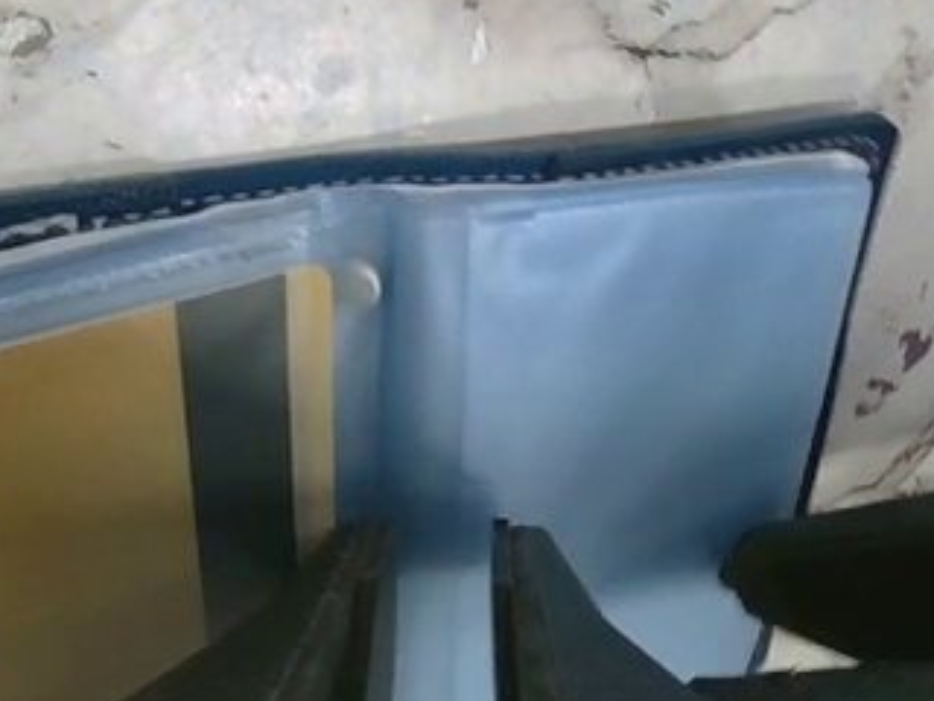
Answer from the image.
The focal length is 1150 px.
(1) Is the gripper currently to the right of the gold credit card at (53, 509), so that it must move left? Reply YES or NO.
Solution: YES
